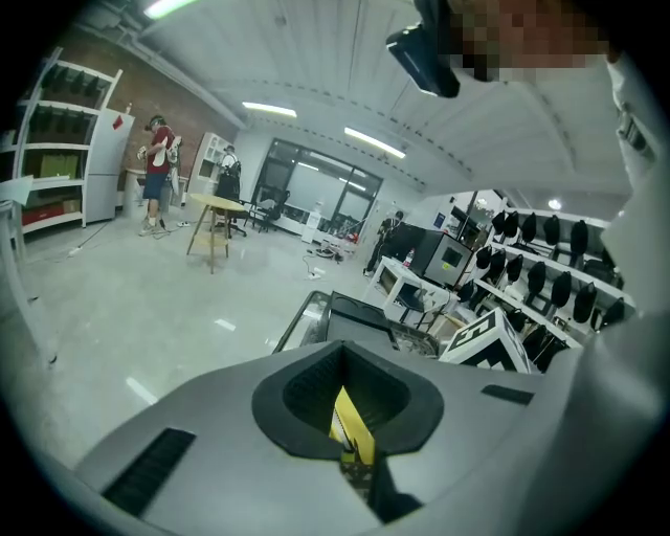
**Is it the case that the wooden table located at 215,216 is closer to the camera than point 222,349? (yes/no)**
No.

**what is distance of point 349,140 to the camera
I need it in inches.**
~131.8 in.

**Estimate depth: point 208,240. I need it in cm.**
~145.3 cm.

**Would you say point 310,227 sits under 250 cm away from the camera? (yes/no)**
No.

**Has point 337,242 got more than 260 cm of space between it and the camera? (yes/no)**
Yes.

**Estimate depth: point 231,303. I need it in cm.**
~119.9 cm.

